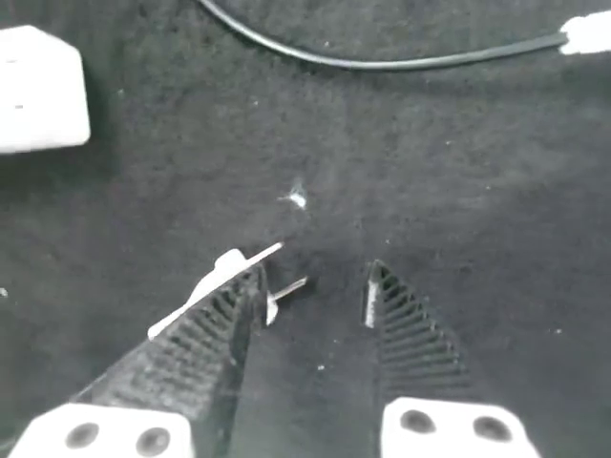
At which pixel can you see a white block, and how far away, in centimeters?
(38, 91), 12.2 centimeters

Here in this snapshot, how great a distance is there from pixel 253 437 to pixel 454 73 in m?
0.126

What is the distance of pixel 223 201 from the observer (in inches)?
5.22

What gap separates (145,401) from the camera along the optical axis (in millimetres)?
80

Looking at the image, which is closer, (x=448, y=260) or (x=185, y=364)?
(x=185, y=364)

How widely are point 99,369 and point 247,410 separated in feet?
0.167

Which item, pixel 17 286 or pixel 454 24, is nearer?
pixel 454 24

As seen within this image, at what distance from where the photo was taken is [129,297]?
0.140 meters

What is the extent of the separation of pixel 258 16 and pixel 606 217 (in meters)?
0.113

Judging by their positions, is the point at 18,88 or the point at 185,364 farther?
the point at 18,88

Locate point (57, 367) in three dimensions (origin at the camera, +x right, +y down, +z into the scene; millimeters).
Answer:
(-81, 49, 145)

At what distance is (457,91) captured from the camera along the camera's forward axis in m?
0.122

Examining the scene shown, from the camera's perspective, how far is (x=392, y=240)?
128mm

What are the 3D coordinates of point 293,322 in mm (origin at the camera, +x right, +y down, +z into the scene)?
(-2, 31, 134)

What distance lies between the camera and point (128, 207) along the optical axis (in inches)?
5.38

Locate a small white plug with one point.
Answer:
[224,271]

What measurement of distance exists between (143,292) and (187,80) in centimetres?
6.7

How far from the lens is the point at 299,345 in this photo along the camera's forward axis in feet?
0.440

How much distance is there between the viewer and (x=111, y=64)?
0.132 metres
